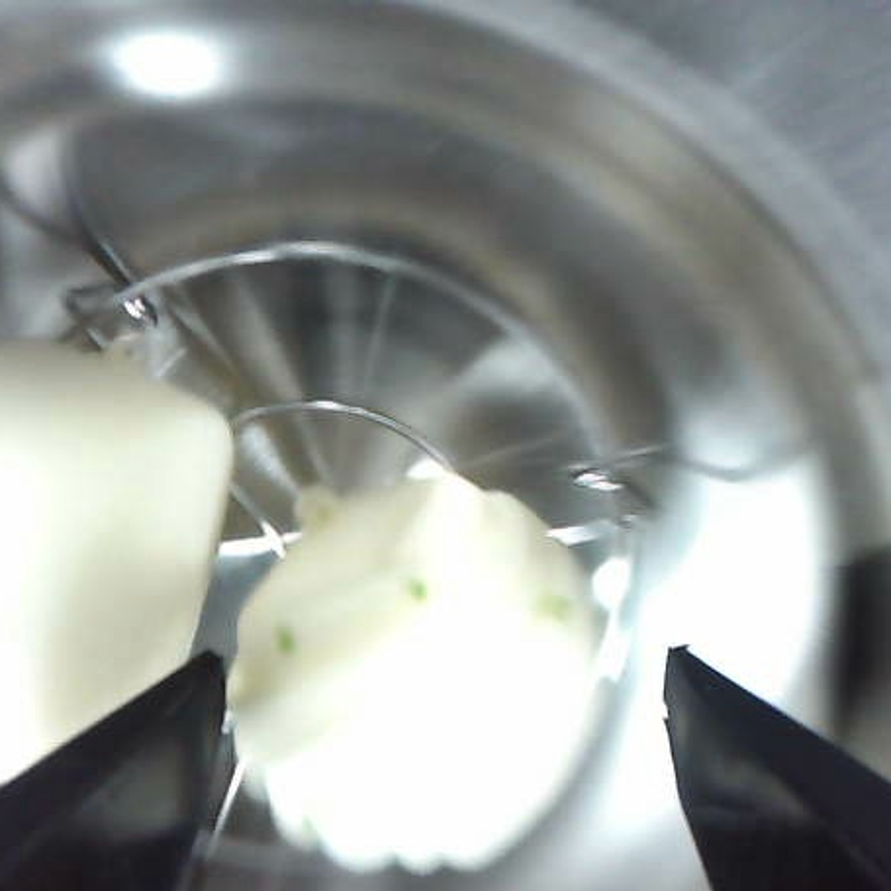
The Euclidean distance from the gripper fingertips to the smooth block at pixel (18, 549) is two inches.
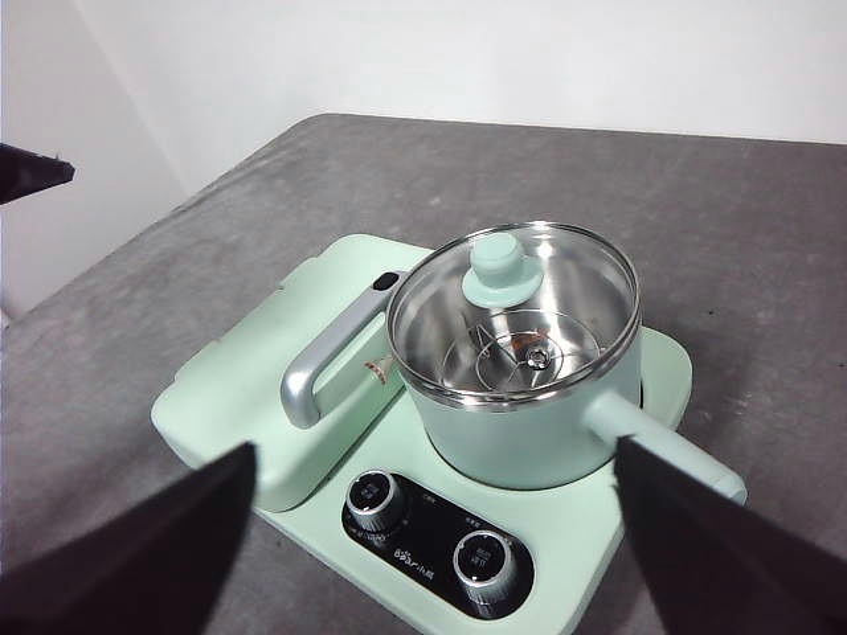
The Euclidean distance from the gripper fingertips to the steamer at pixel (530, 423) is eight inches.
